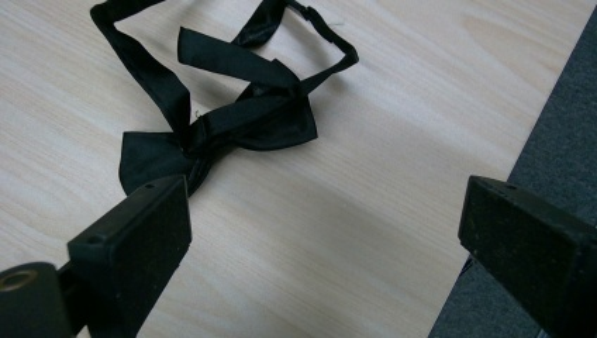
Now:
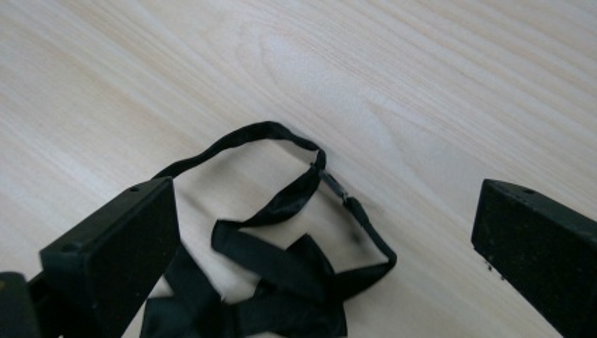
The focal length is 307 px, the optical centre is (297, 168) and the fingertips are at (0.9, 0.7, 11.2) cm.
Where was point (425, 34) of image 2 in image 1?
out of view
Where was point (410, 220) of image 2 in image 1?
[373, 42]
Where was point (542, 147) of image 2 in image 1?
out of view
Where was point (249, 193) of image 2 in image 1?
[216, 33]
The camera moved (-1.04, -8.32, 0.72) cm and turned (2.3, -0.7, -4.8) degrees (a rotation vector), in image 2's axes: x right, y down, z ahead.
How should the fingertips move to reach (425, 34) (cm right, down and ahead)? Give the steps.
Match in image 1: out of view, so can't triangulate
Depth by eye ≈ 16.9 cm
Right of the camera = (x - centre x) · depth / focal length = (425 - 297) · 16.9 / 307 = 7.0 cm
Down from the camera = (y - centre y) · depth / focal length = (34 - 168) · 16.9 / 307 = -7.4 cm
From the fingertips = (right, down, depth) - fingertips = (7.0, -7.4, 16.9) - (0.9, 0.7, 11.2) = (6.1, -8.1, 5.7) cm
Would the fingertips close on that exact spot? no
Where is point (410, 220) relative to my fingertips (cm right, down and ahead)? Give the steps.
Match in image 1: (373, 42)
Lens distortion: small
With the camera's turn undone = (373, 42) rotated by (-2.3, 0.7, 4.8) degrees = (385, 63)
Parallax in y = 63 - 220 = -157 px
Pixels from centre = 63 - 168 = -105 px
Depth = (focal length · move down - pixels from centre · move ahead) / parallax = (307 · (-8.32) - (-105) · 0.72) / (-157) = (-2554.24 - (-75.6)) / (-157) = -2478.64 / (-157) = 15.8 cm
Right of the camera = (x - centre x) · depth / focal length = (410 - 297) · 15.8 / 307 = 5.8 cm
Down from the camera = (y - centre y) · depth / focal length = (220 - 168) · 15.8 / 307 = 2.7 cm
From the fingertips = (right, down, depth) - fingertips = (5.8, 2.7, 15.8) - (0.9, 0.7, 11.2) = (4.9, 2.0, 4.6) cm
Would the fingertips close on that exact spot? no
